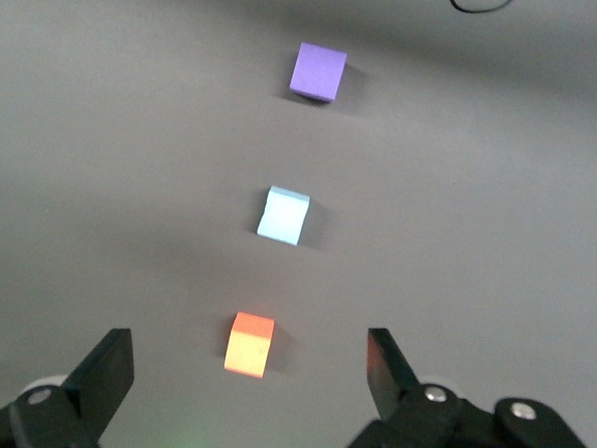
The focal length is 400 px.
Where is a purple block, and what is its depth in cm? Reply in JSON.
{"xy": [320, 65], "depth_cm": 51.7}
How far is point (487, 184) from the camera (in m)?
0.58
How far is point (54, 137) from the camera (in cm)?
62.4
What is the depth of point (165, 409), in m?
0.69
